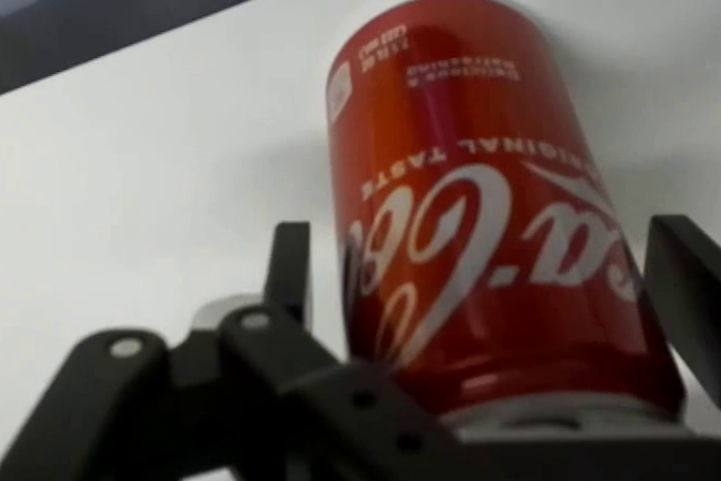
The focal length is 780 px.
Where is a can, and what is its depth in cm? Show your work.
Pixel: (468, 136)
Edge pixels: (342, 289), (604, 187)
Apparent span = √((604 − 342)² + (289 − 187)²) = 281 px
Real span ≈ 5.4 cm
Depth = focal length × real span ÷ apparent span = 780 × 5.4 ÷ 281 = 15.0 cm
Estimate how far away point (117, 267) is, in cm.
24.1
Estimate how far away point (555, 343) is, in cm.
12.0
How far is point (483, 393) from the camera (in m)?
0.117
